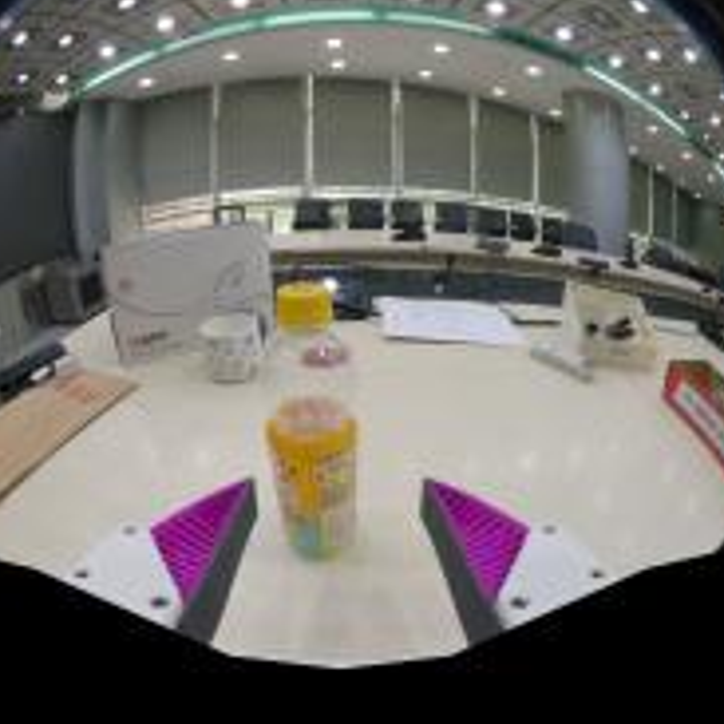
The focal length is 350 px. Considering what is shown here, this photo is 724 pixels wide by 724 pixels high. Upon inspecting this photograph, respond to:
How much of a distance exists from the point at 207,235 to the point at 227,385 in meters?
0.26

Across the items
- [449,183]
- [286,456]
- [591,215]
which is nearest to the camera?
[286,456]

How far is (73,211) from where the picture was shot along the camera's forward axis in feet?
9.29

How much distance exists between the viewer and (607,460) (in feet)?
1.11

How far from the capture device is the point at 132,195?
149.24 inches

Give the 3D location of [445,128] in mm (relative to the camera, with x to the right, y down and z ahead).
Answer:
(1425, -3792, 4594)

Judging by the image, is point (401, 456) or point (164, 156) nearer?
point (401, 456)

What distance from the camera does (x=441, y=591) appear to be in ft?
0.72

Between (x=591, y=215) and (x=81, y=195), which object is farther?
(x=591, y=215)

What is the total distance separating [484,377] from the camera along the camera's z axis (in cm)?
52.8

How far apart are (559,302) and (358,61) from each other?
4.04 m

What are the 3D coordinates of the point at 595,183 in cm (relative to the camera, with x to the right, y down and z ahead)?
(311.0, -228.3, 325.4)

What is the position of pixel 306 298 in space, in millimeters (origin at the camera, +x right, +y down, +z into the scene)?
(-29, -33, 177)

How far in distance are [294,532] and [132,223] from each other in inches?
212.17

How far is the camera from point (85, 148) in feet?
8.55

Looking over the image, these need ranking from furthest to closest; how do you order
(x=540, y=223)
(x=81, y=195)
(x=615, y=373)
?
(x=540, y=223) > (x=81, y=195) > (x=615, y=373)

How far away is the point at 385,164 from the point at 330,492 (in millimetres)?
5524

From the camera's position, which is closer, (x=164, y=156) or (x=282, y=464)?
(x=282, y=464)

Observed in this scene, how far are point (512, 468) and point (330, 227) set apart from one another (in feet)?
15.81

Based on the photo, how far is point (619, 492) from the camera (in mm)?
287

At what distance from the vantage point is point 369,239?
2022 mm

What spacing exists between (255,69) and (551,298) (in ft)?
15.24

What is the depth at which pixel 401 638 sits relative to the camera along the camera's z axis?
0.18 m
